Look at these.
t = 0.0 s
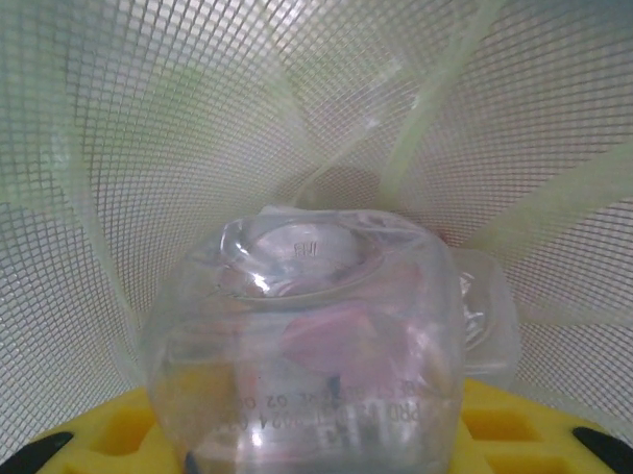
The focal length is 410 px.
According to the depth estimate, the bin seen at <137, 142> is 5in from the camera.
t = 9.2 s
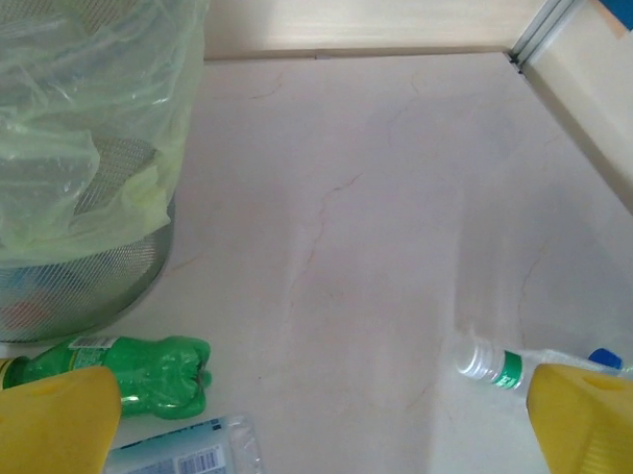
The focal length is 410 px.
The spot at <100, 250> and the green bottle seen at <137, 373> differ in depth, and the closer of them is the spot at <100, 250>.
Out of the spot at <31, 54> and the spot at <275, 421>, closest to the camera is the spot at <31, 54>.
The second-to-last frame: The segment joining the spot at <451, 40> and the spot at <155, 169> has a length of 4in.
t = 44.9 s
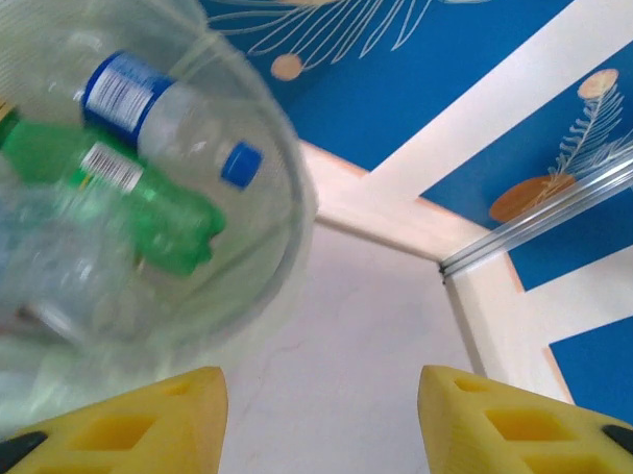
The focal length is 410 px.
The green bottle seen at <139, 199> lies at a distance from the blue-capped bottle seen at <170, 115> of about 2in.
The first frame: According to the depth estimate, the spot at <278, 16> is 5in from the camera.
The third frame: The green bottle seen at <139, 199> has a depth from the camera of 10in.
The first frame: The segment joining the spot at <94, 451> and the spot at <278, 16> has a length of 4in.
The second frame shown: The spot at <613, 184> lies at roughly 27in from the camera.
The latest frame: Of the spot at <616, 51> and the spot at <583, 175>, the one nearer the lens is the spot at <616, 51>.
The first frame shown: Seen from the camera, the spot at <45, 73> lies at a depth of 4in.
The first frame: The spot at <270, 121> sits 6in from the camera.
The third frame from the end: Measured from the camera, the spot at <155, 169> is 6in away.
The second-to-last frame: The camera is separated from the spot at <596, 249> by 22in.
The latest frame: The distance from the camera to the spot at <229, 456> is 17in.
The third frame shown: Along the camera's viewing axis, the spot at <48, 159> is 9in out.
